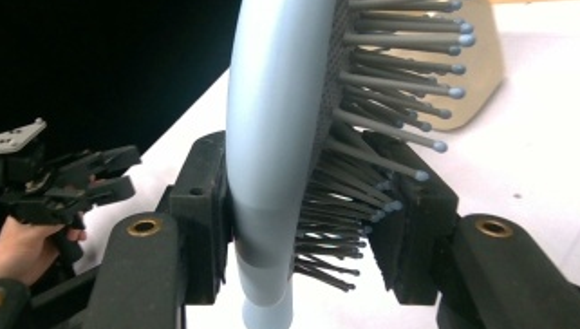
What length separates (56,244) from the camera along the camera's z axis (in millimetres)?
422

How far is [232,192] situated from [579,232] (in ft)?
0.770

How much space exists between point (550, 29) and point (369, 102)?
0.339 metres

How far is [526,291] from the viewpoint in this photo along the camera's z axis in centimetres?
6.0

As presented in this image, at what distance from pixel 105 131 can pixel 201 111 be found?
25.65 inches

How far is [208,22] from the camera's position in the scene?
4.026ft

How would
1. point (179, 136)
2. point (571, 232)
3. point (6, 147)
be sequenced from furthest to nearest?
point (179, 136) > point (6, 147) > point (571, 232)

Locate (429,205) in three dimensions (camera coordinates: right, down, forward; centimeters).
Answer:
(2.7, 0.8, 7.8)

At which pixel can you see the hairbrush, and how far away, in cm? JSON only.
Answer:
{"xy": [290, 118], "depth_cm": 6.9}

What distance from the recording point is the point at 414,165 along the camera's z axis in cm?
8.6

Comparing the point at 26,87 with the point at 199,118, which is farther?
the point at 26,87

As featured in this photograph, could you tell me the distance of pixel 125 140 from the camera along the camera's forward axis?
114.9cm

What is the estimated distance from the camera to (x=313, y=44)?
6.6 centimetres

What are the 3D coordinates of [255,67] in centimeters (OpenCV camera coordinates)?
(-0.6, -1.7, 6.6)

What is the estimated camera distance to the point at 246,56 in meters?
0.067

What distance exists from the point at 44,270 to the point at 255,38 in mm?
472

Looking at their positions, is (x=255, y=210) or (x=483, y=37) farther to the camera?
(x=483, y=37)

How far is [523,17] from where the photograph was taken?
1.214 feet
